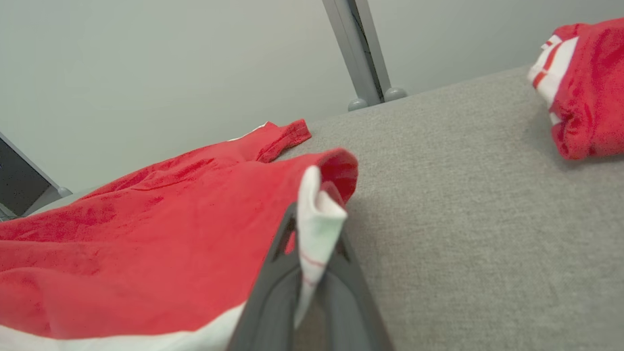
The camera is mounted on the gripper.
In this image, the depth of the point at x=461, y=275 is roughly 15 cm.
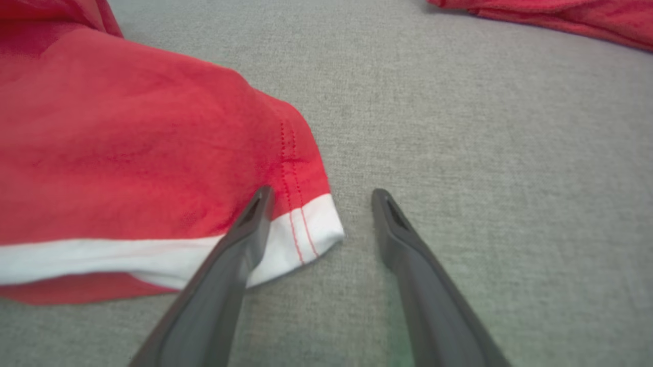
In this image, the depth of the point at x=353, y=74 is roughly 15 cm.
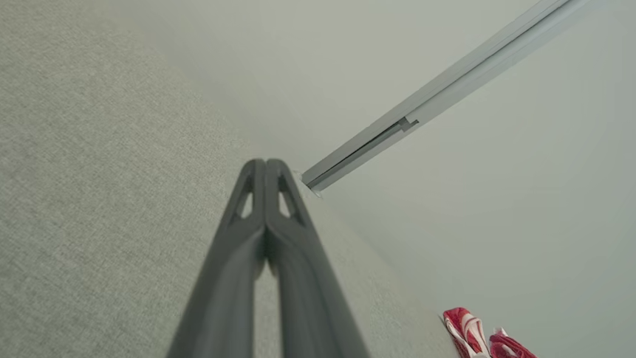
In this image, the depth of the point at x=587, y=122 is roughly 75 cm.
